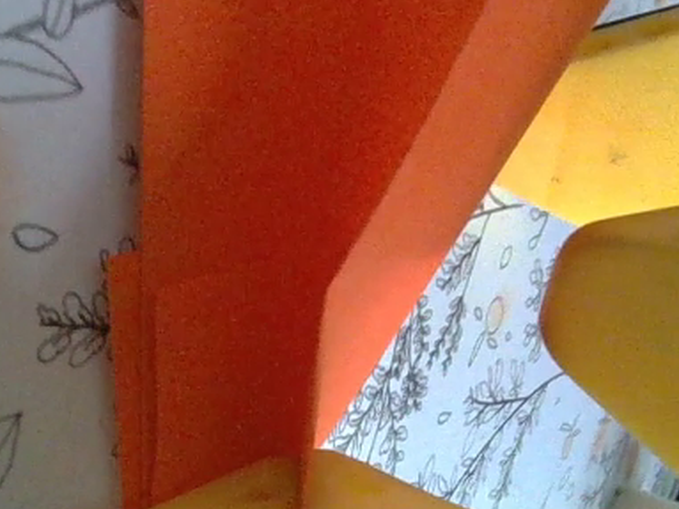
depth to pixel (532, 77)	9.1 centimetres
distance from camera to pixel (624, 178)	13.6 centimetres
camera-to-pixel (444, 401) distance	15.0 centimetres
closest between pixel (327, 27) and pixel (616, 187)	Pixel (327, 27)
